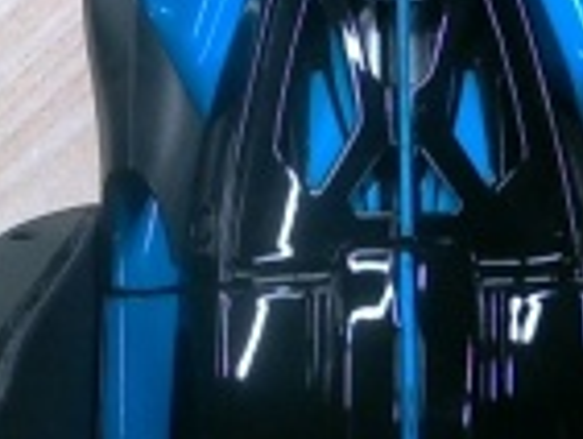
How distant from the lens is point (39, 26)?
0.160m

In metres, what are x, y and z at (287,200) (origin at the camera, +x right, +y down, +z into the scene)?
(0.000, -0.002, 0.083)

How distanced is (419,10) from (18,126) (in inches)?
3.56

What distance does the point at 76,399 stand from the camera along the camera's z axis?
83 millimetres

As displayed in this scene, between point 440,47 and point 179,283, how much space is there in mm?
33

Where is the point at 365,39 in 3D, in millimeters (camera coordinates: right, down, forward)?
(7, -17, 83)

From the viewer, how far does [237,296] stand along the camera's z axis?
0.083 m

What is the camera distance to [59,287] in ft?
0.263

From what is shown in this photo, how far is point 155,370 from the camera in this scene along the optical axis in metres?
0.085

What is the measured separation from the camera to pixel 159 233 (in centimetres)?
8.6

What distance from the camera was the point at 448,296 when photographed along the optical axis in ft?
0.262

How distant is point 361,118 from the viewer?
8.3 cm

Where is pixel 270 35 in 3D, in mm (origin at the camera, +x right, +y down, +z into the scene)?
(-2, -17, 84)

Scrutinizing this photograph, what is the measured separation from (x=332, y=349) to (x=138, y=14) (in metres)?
0.037

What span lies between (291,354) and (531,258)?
0.024 metres

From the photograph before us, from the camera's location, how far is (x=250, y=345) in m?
0.082

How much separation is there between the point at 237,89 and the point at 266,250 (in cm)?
1.5

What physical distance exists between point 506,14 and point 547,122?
1.1 cm
